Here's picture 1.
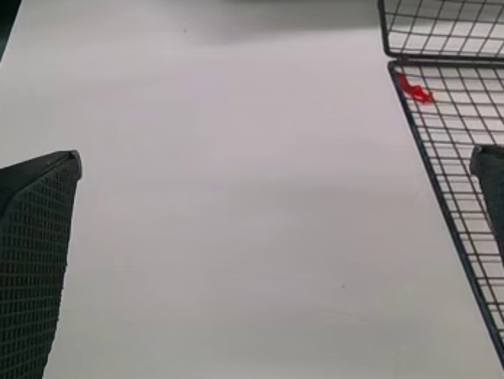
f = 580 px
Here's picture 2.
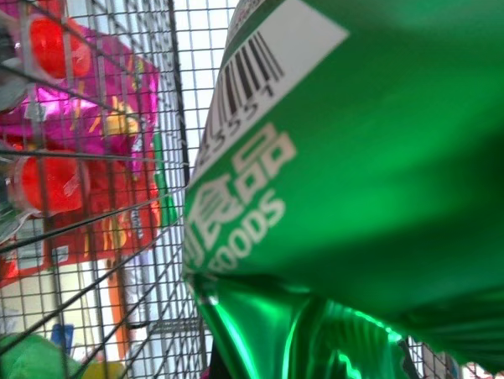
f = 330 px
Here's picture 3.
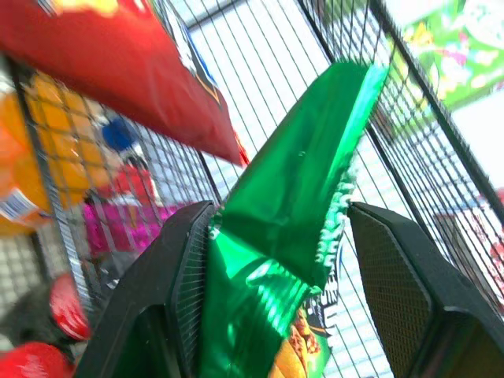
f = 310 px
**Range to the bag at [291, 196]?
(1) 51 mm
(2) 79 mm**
2

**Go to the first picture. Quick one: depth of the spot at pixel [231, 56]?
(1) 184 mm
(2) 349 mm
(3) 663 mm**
2

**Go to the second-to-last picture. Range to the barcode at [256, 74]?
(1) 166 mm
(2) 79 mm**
2

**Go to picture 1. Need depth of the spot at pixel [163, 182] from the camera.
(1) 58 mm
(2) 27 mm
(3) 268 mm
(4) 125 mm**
3

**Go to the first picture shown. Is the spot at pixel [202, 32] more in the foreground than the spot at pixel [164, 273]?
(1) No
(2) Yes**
1

